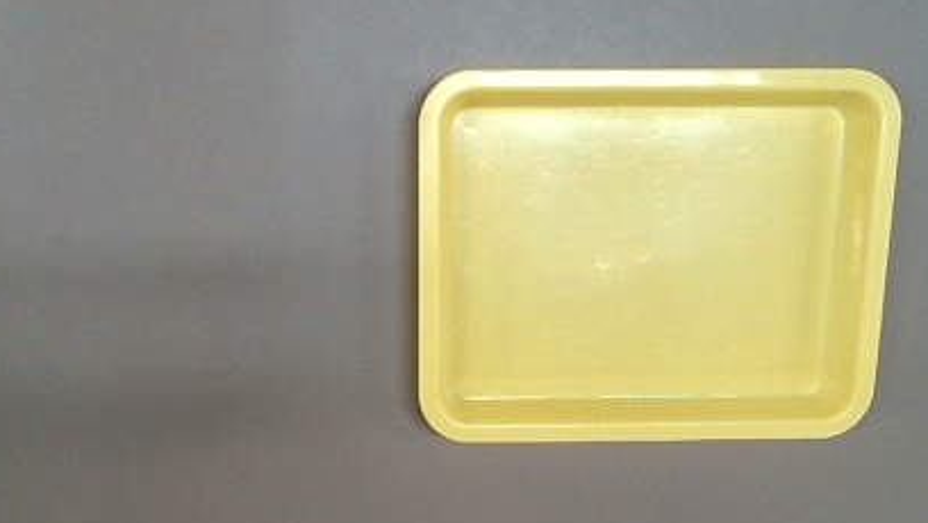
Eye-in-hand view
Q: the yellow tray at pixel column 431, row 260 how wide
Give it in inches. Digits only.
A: 13.3
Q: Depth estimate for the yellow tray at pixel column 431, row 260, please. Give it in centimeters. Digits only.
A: 62.0
